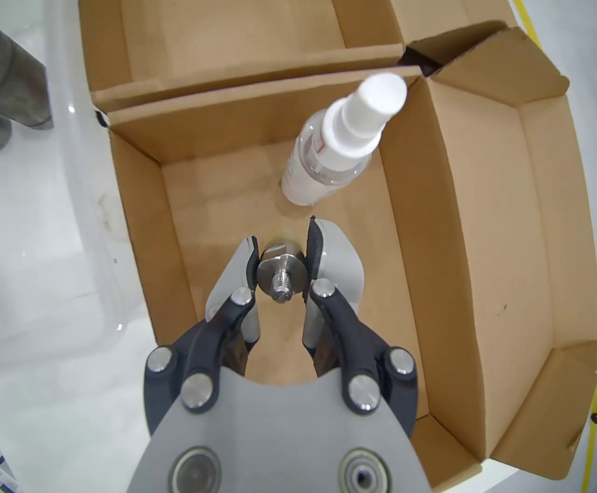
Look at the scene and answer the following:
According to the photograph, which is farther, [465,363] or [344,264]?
[465,363]

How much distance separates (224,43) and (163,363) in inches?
10.06

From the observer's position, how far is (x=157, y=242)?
159 millimetres

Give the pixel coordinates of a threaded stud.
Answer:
(279, 275)

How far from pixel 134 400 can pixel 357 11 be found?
1.317ft

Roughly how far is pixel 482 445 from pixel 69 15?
0.541m

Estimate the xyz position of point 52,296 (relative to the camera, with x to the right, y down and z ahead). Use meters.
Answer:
(-0.213, 0.053, 0.187)

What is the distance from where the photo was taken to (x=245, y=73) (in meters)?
0.138

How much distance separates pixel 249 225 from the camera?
202mm

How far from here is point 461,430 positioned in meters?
0.185

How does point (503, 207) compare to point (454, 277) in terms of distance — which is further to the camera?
point (503, 207)

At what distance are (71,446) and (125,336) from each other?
0.426ft

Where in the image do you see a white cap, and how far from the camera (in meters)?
(336, 144), 0.093 meters

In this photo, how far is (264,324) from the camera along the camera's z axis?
0.204 metres

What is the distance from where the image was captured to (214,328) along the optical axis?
7.5cm

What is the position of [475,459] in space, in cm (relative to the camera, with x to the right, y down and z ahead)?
(16.4, 19.5, 17.0)

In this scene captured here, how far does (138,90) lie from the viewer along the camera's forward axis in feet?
0.428

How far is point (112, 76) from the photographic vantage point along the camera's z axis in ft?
0.503
